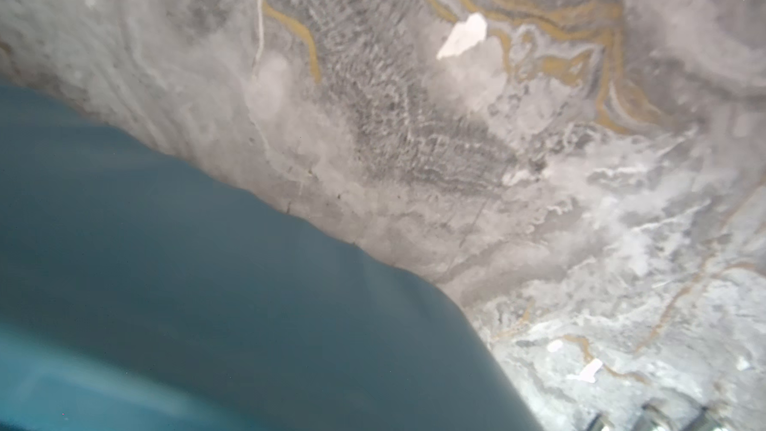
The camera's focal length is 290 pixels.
- Looking through the gripper camera, what's the vertical distance between the gripper's aim line and the screw located at (652, 426) (cm)? Round it. Say it as you would aloud.
- three centimetres down
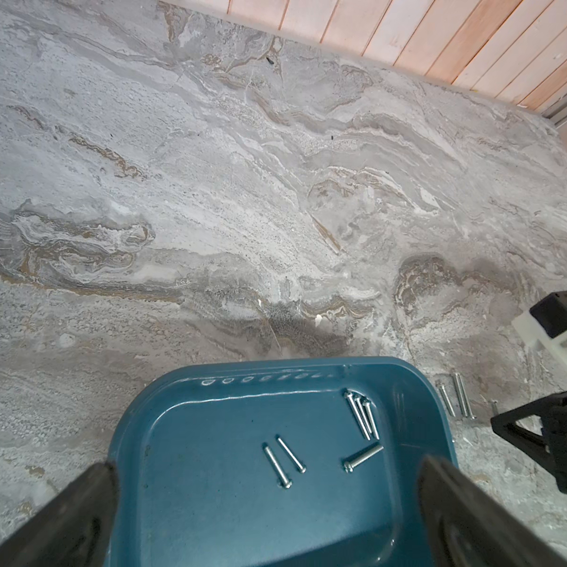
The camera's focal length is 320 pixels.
- Looking through the gripper camera, what's the vertical distance between the gripper's aim line and the screw located at (283, 478) (cm)? Round it. Say it as you would aloud.
- fifteen centimetres down
